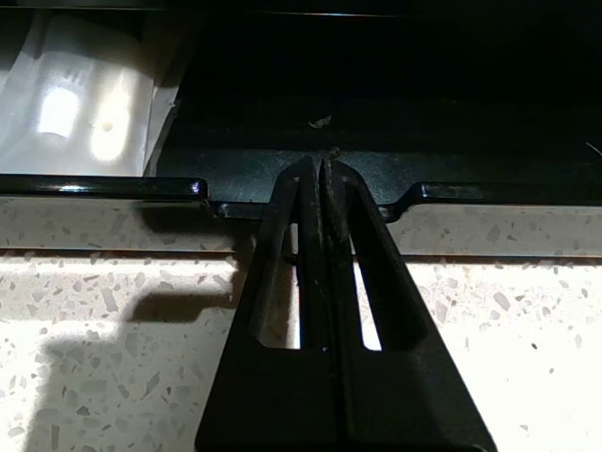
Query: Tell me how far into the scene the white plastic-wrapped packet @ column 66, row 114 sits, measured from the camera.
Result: about 13.9 cm
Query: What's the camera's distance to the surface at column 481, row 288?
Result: about 16.8 cm
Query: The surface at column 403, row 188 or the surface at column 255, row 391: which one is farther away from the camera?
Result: the surface at column 403, row 188
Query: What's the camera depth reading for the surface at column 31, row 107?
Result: about 13.7 cm
